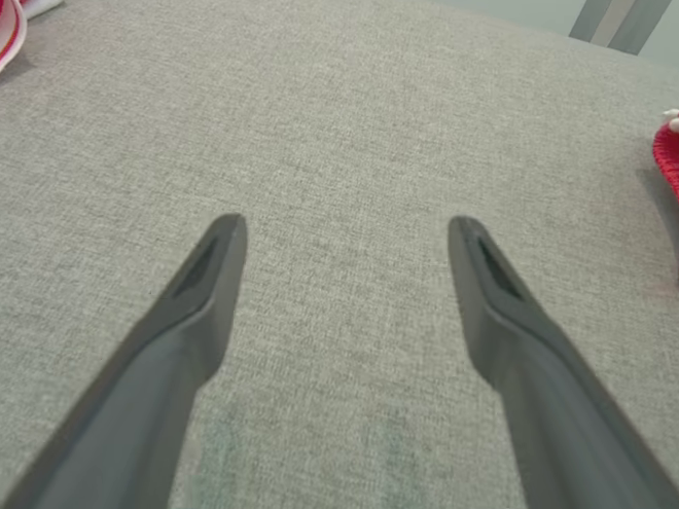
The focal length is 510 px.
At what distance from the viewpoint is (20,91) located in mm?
214

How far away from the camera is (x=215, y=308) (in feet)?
0.277

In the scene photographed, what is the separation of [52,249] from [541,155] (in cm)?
21.4

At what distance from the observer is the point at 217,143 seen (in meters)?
0.211

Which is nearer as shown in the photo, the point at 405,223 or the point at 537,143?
the point at 405,223

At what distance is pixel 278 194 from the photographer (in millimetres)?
198

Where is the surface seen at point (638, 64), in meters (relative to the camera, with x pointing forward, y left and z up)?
(0.359, -0.222, 0.141)

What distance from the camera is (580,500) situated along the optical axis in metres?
0.060

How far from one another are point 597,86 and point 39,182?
0.310 metres

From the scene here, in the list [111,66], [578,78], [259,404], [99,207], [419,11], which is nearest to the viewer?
[259,404]

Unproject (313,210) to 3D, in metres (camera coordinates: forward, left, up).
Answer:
(0.196, 0.010, 0.018)

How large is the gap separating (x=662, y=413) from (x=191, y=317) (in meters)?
0.160

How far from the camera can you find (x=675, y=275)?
204 mm

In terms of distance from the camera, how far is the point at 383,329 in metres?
0.170

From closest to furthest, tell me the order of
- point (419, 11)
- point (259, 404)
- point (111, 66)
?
point (259, 404) → point (111, 66) → point (419, 11)

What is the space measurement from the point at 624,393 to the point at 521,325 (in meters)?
0.118

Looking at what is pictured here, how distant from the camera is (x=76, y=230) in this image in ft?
0.572

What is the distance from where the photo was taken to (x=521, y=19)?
0.645 m

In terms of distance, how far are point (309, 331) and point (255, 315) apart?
18 mm

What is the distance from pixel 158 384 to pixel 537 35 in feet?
1.270

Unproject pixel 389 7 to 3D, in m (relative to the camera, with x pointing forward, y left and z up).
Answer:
(0.341, -0.036, 0.176)

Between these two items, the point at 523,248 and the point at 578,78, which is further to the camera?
the point at 578,78

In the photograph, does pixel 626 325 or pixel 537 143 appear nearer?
pixel 626 325
